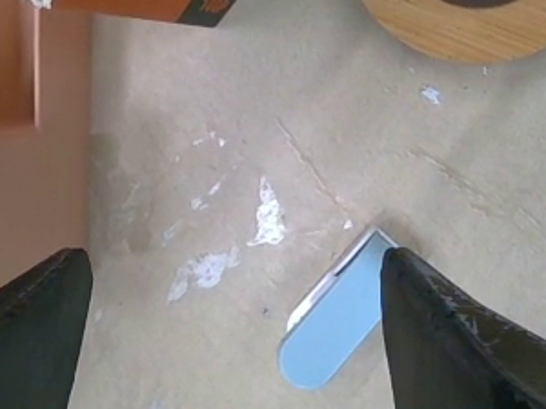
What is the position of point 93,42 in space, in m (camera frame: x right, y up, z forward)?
(-0.081, 0.073, 0.314)

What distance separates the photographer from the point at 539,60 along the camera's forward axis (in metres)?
0.271

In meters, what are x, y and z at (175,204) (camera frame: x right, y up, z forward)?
(-0.044, 0.000, 0.320)

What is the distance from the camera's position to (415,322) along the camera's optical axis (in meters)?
0.119

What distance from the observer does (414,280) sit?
0.409 ft

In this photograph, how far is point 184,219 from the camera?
1.052 ft

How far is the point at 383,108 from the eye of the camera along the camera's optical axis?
11.40 inches

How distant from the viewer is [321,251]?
12.12 inches

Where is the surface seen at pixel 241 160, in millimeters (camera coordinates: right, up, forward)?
(-14, 19, 309)

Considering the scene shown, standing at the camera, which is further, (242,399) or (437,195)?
(242,399)

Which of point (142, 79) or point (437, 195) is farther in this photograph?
point (142, 79)

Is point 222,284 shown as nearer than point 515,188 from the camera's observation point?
No

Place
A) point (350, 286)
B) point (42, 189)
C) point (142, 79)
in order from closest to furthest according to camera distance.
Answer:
point (350, 286), point (42, 189), point (142, 79)

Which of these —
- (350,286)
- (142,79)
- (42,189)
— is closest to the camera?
(350,286)

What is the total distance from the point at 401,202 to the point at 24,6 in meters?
0.184

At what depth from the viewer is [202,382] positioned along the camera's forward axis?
33.4 centimetres

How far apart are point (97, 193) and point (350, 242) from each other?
119mm

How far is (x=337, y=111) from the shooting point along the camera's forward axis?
294 mm

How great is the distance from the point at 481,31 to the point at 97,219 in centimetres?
18.9

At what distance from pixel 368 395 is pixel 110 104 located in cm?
17.3

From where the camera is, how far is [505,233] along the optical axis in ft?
0.945

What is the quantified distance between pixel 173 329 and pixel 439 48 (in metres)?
0.175

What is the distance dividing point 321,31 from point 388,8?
0.040 m
